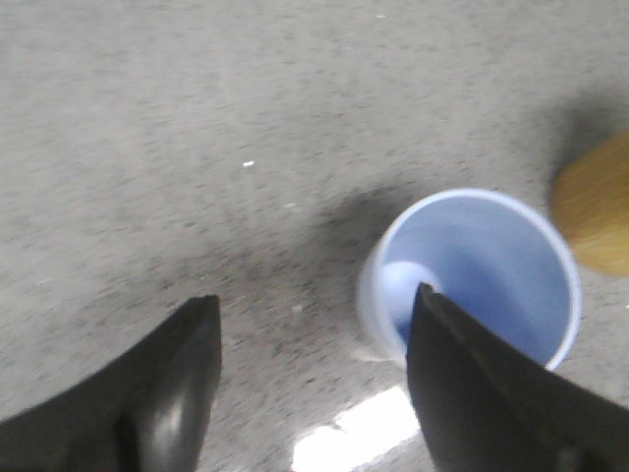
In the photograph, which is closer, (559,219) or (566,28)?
(559,219)

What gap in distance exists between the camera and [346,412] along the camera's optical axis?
266mm

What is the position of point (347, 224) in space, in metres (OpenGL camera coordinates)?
(0.019, -0.006, -0.291)

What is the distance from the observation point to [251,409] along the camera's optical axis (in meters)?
0.26

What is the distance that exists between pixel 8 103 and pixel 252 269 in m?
0.18

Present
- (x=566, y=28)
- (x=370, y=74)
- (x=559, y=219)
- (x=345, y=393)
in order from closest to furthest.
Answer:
(x=345, y=393), (x=559, y=219), (x=370, y=74), (x=566, y=28)

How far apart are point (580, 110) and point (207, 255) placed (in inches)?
10.25

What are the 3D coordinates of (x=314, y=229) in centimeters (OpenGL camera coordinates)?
(-0.1, -0.9, -28.9)

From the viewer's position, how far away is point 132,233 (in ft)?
0.92

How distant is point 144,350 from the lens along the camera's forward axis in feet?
0.28

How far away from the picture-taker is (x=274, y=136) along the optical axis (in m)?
0.30

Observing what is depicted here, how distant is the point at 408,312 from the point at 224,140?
15.1cm

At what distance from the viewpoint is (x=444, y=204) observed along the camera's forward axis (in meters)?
0.19

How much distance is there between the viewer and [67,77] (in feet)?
0.97

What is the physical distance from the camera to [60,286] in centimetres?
26.9

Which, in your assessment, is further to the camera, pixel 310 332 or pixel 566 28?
pixel 566 28

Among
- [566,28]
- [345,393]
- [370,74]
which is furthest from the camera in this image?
[566,28]

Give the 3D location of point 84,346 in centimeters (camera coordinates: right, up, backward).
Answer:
(-12.5, -7.2, -26.3)

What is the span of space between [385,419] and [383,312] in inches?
4.74

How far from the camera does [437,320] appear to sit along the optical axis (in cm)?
9.7

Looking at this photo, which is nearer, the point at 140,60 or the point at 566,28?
the point at 140,60

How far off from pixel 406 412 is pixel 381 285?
0.13m

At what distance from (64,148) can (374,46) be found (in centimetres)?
20.4
